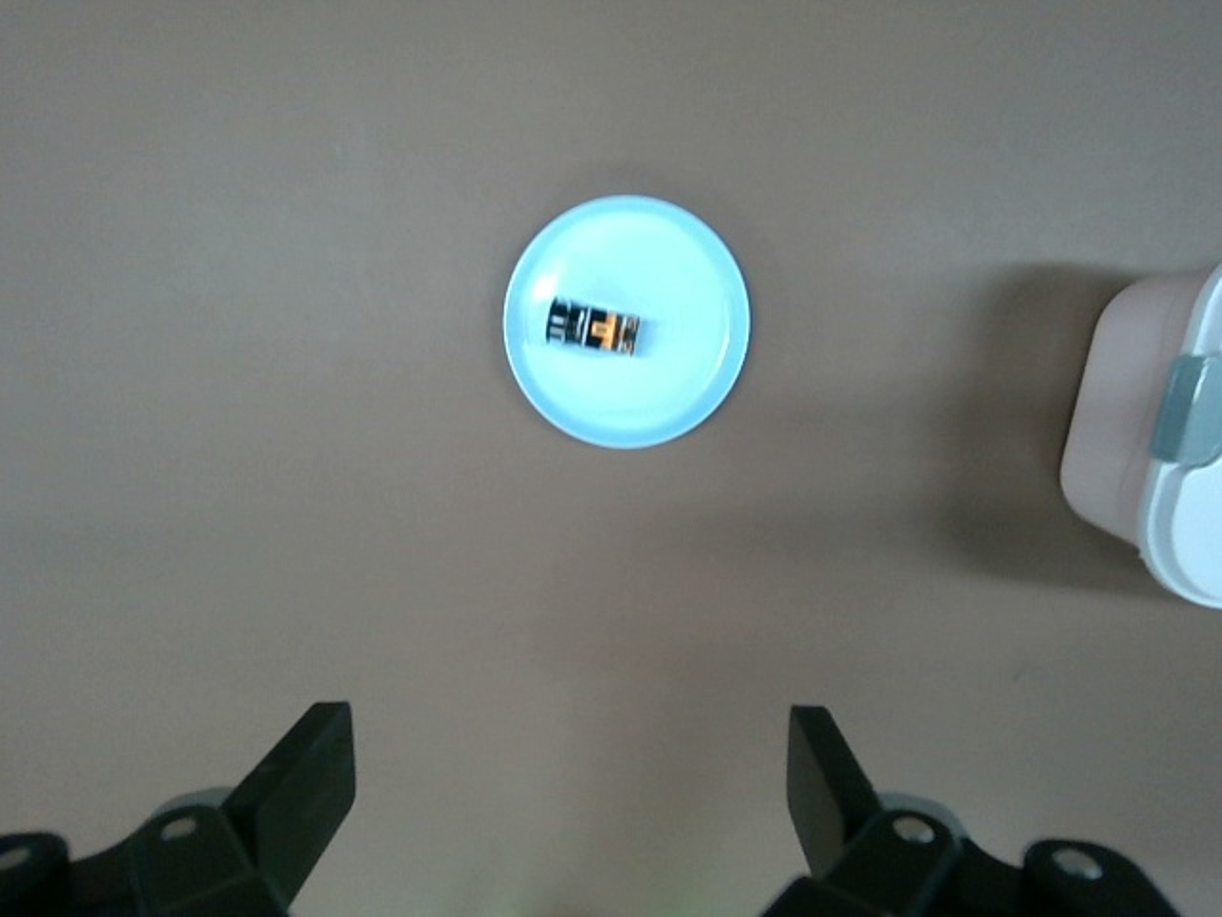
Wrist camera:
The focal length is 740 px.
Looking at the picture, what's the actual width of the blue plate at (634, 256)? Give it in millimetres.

I'd say 186 mm.

